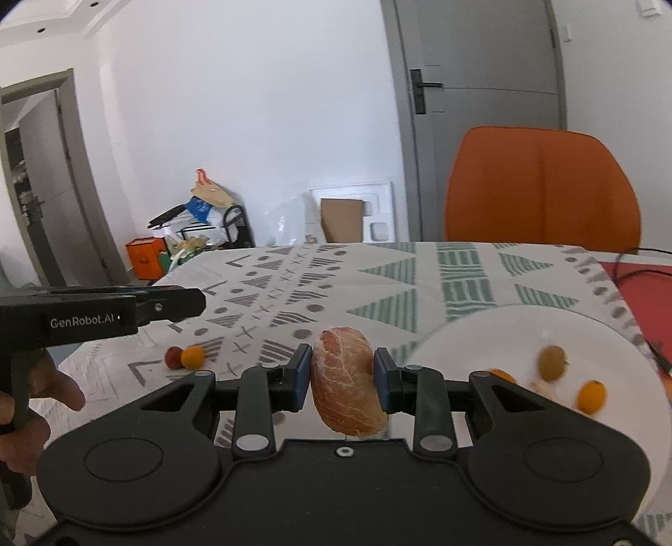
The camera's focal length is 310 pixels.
| farther target (the point at x=366, y=183, the peeled segment seen at x=347, y=389) | The point at x=366, y=183. |
| viewer distance to the point at x=542, y=237 | 0.590 metres. |
| the point at x=367, y=429 z distance from camera | 0.111 metres. |
